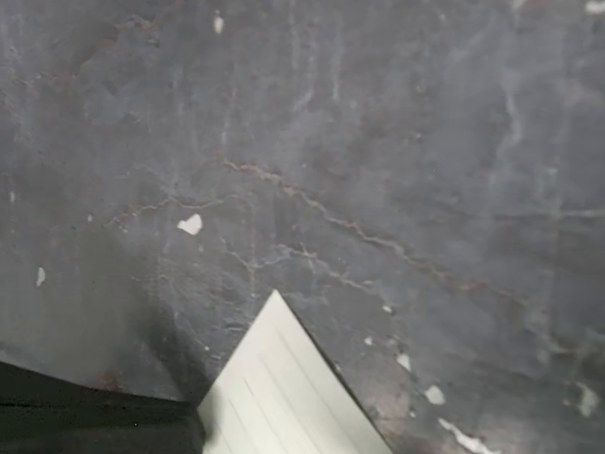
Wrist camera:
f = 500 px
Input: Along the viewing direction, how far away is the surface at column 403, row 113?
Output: 110 mm from the camera.
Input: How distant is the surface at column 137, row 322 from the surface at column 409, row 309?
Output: Around 108 mm.
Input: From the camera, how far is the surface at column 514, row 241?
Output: It's about 94 mm away.
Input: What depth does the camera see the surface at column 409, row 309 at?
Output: Roughly 108 mm from the viewpoint.
